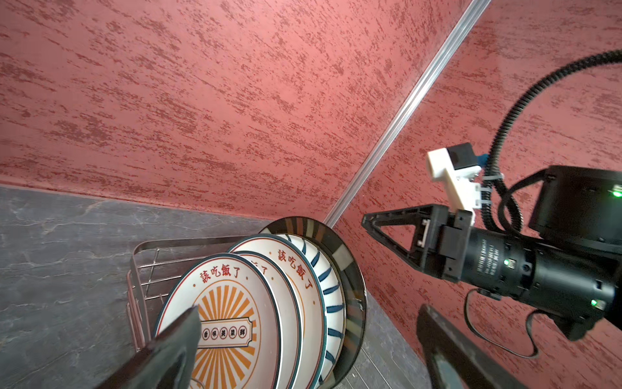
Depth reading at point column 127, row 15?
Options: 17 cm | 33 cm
33 cm
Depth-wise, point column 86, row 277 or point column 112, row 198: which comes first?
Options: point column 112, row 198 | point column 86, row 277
point column 86, row 277
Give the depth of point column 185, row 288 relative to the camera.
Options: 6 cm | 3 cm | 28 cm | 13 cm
28 cm
